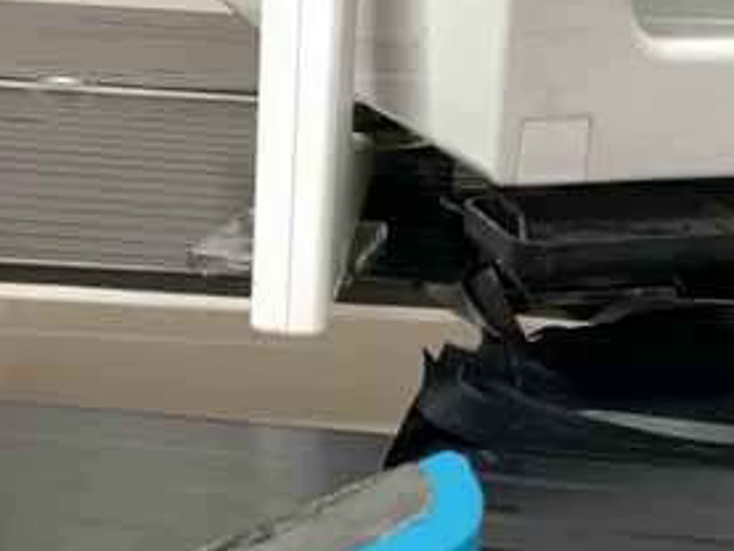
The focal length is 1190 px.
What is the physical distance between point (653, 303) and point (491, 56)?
0.098 m

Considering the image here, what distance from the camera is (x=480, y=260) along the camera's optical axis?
33.8 cm

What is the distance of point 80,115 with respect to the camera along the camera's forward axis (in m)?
0.579

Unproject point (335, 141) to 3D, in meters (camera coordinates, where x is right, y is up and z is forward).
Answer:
(-0.008, 0.035, 0.313)

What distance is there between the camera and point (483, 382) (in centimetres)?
31.0

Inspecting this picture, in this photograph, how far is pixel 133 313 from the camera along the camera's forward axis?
38.6 cm

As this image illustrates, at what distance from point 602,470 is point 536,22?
0.353 ft

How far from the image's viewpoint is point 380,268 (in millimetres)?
355

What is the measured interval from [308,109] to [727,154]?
0.109m

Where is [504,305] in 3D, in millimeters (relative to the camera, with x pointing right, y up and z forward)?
(38, -8, 325)

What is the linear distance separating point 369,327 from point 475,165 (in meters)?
0.094

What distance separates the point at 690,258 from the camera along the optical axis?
1.026 feet

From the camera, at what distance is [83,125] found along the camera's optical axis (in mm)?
564

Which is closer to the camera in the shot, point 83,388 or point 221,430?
point 221,430

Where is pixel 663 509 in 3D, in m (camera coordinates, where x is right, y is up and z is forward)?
(0.068, -0.054, 0.269)

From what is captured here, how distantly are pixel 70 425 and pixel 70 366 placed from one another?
0.275 feet

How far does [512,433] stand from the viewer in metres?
0.300

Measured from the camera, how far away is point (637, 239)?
0.304m

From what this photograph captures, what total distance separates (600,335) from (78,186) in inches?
9.24
